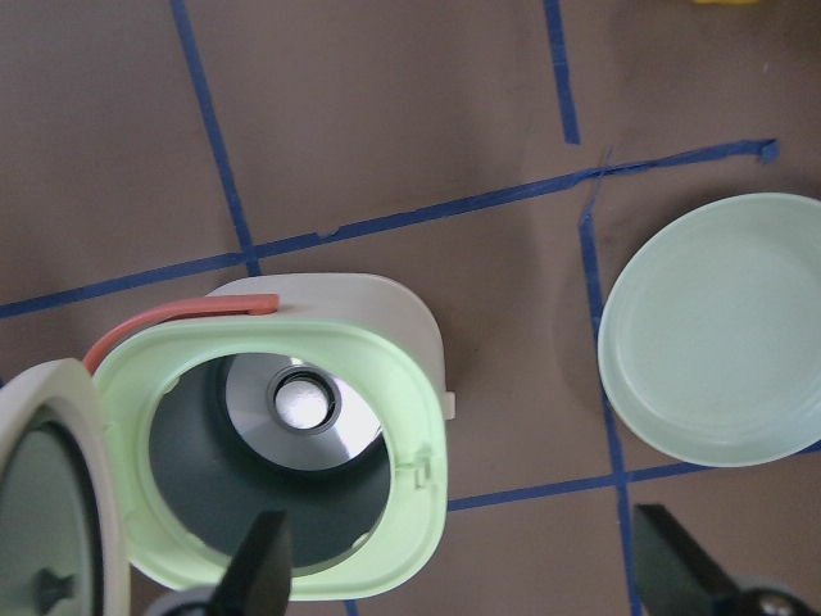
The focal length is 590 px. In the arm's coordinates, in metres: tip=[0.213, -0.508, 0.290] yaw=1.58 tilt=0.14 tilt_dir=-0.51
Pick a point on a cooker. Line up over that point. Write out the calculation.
Cooker: pixel (271, 449)
Going straight down, the gripper lands at: (456, 304)
Error right in the picture: about -0.132 m
Error up in the picture: about -0.094 m
Picture right, in the arm's axes = (cos(yaw), sin(yaw)) = (cos(1.58), sin(1.58)) = (-0.009, 1.000)
Picture up, in the arm's axes = (-sin(yaw), cos(yaw)) = (-1.000, -0.009)
Move = error right * picture right + error up * picture up = -0.132 * (-0.009, 1.000) + (-0.094) * (-1.000, -0.009) = (0.095, -0.131) m
Goal = tip + move = (0.213, -0.508) + (0.095, -0.131) = (0.308, -0.639) m
Distance to move = sqrt(0.095^2 + (-0.131)^2) = 0.162 m
Lined up already (within 0.02 m)? 0.162 >= 0.02, so no
